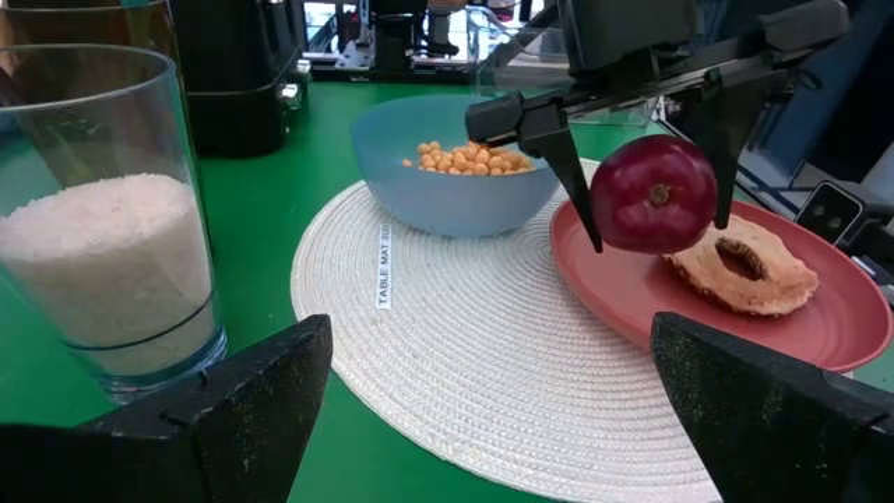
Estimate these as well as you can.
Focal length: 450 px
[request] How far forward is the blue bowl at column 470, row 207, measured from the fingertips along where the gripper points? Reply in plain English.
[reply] The axial distance from the jaws to the blue bowl at column 470, row 207 is 20.2cm.
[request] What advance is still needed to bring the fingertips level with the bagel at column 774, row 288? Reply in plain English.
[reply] The along-axis distance from the fingertips to the bagel at column 774, row 288 works out to 16.2cm.
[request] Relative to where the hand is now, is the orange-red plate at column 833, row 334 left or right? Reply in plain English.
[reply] To bring the tool in line with the orange-red plate at column 833, row 334, nudge it right.
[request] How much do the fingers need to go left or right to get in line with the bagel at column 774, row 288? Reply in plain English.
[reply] Lining my fingers up with the bagel at column 774, row 288 takes a sideways move of 19.3cm right.
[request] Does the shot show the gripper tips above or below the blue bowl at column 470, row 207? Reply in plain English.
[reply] The gripper tips appear below the blue bowl at column 470, row 207 in the shot.
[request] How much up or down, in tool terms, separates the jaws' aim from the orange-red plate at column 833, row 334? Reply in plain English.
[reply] For the arm to point straight at the orange-red plate at column 833, row 334, its up/down shift in the gripper's own frame is 7.8cm down.
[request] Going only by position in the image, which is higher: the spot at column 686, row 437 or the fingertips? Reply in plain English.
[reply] The fingertips are higher in the image.
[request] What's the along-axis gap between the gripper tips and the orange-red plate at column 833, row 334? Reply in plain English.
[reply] Along the tool axis, the orange-red plate at column 833, row 334 sits beyond the tool tip by 13.6cm.
